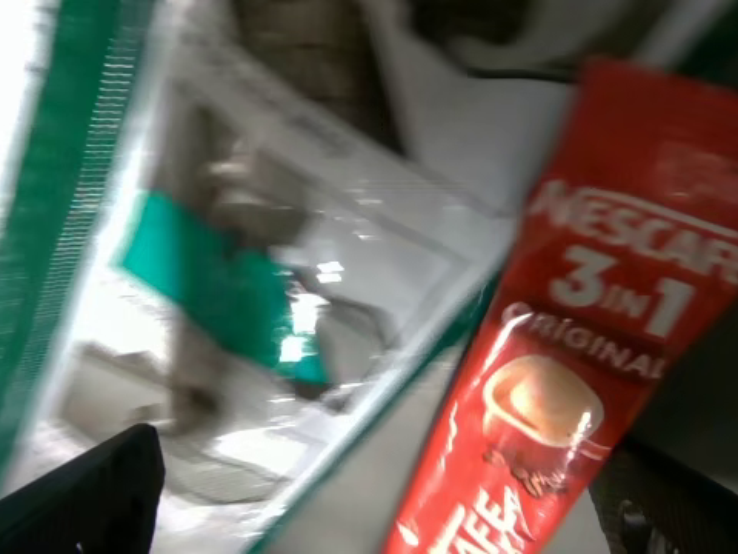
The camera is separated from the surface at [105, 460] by 80 mm.
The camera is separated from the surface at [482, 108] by 74 mm.
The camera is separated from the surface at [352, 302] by 94 mm.
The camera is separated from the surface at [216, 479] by 126 mm.
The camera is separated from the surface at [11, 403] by 130 mm.
